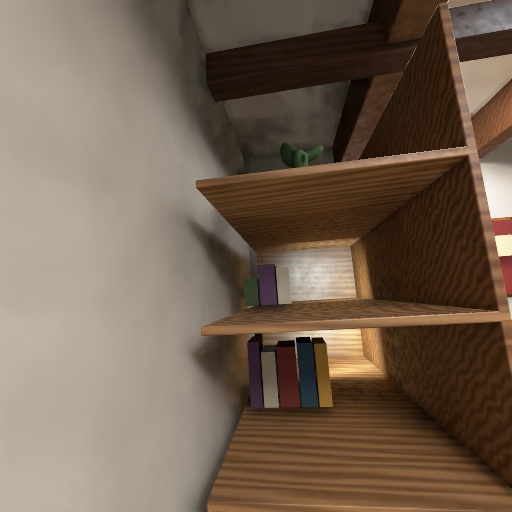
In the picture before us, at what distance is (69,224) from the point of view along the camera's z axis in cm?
48.5

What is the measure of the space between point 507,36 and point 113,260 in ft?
6.31

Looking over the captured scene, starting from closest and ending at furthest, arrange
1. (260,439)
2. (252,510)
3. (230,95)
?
(252,510) → (260,439) → (230,95)

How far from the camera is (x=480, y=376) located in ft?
2.70

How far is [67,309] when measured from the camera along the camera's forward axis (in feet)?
1.52

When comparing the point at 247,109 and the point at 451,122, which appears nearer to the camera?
the point at 451,122

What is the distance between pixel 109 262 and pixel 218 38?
1578 millimetres

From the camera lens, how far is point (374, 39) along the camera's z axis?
1262mm

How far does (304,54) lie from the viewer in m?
1.30

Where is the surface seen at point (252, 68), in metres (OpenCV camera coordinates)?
(-0.018, -0.962, 1.331)

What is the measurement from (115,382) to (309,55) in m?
1.58

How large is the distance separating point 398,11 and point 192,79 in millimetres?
959

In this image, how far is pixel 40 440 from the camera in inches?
15.65

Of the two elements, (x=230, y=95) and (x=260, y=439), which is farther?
(x=230, y=95)

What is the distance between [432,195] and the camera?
1003 millimetres

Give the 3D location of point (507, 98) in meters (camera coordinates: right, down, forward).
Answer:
(1.943, -1.217, 2.004)

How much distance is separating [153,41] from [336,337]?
7.508 ft

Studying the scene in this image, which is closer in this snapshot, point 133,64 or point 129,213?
point 129,213

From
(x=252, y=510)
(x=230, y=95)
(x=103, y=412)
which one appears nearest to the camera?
(x=103, y=412)

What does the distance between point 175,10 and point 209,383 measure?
1658 millimetres

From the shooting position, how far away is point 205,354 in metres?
1.15

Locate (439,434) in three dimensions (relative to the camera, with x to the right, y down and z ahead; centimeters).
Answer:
(72.0, 70.1, 101.8)

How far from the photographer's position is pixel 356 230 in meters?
1.75
